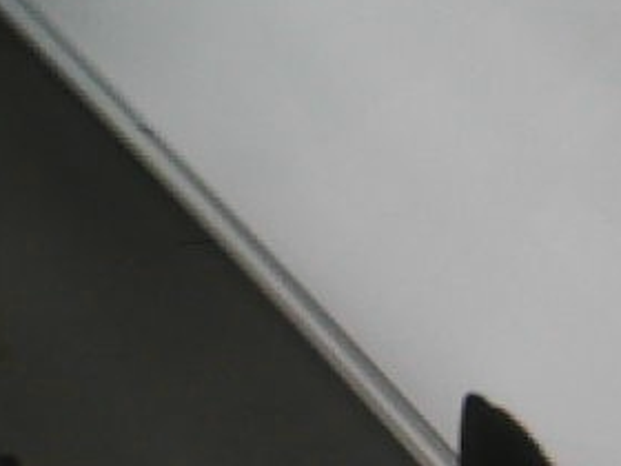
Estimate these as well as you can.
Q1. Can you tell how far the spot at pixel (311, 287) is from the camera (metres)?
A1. The camera is separated from the spot at pixel (311, 287) by 0.460 m.

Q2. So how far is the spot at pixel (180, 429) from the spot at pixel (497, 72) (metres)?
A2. Measured point to point, the spot at pixel (180, 429) and the spot at pixel (497, 72) are 0.735 m apart.

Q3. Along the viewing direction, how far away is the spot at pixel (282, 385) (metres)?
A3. The spot at pixel (282, 385) is at a depth of 1.074 m.

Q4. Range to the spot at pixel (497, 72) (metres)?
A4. Relative to the camera, the spot at pixel (497, 72) sits at a depth of 0.379 m.

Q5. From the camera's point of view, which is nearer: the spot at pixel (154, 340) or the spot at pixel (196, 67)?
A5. Of the spot at pixel (154, 340) and the spot at pixel (196, 67), the camera is closer to the spot at pixel (196, 67).

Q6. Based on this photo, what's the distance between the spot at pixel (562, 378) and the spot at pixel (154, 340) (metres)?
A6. In the real scene, the spot at pixel (562, 378) and the spot at pixel (154, 340) are separated by 0.737 m, point to point.

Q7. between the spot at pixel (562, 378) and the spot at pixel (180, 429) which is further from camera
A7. In terms of distance to the camera, between the spot at pixel (562, 378) and the spot at pixel (180, 429) the larger belongs to the spot at pixel (180, 429).

